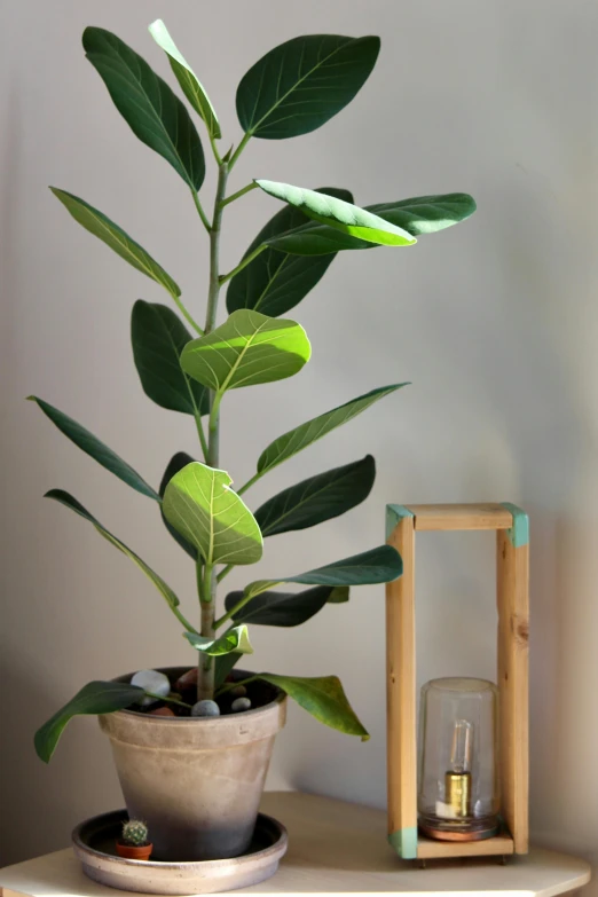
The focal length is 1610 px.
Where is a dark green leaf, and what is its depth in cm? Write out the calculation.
Pixel: (391, 212)
Opposite edges: (272, 246), (473, 203)
Apparent span = sqrt((473 - 272)^2 + (246 - 203)^2) = 206 px
Actual span: about 21.1 cm
Depth = focal length * actual span / apparent span = 1610 * 21.1 / 206 = 164.9 cm
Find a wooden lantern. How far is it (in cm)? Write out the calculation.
Pixel: (506, 676)
Opposite edges: (458, 855), (462, 504)
Apparent span = sqrt((462 - 458)^2 + (855 - 504)^2) = 351 px
Actual span: about 38.6 cm
Depth = focal length * actual span / apparent span = 1610 * 38.6 / 351 = 177.1 cm
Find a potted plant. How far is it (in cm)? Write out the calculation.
Pixel: (191, 376)
Opposite edges: (197, 857), (266, 55)
Apparent span = sqrt((266 - 197)^2 + (857 - 55)^2) = 805 px
Actual span: about 86.4 cm
Depth = focal length * actual span / apparent span = 1610 * 86.4 / 805 = 172.8 cm
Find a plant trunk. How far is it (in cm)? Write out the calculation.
Pixel: (211, 450)
Opposite edges: (206, 698), (225, 162)
Apparent span = sqrt((225 - 206)^2 + (698 - 162)^2) = 536 px
Actual span: about 59.0 cm
Depth = focal length * actual span / apparent span = 1610 * 59.0 / 536 = 177.2 cm
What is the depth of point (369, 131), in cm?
202.2
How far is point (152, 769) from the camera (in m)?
1.71
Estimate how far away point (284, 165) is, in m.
2.10
